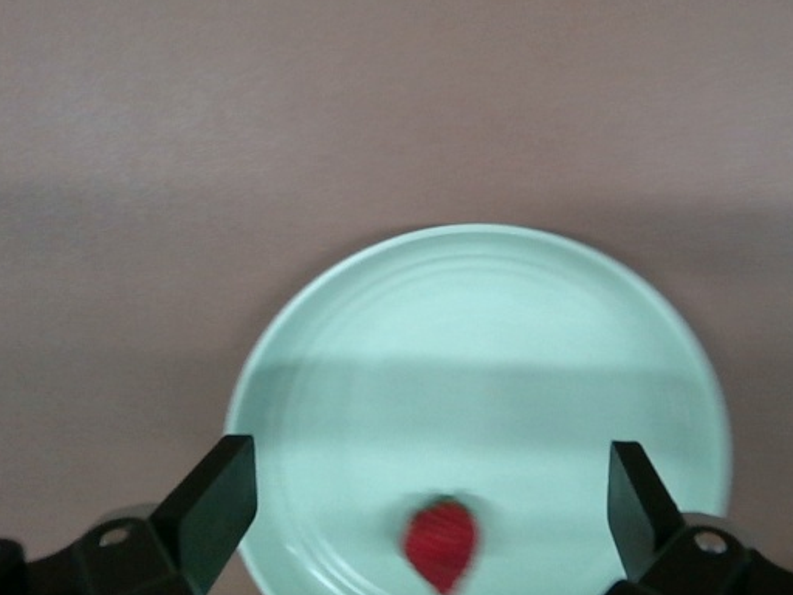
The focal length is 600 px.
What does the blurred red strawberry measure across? Approximately 2.9 centimetres.
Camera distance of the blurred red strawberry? Estimated at 23.7 centimetres.
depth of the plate Estimated at 24.9 centimetres.
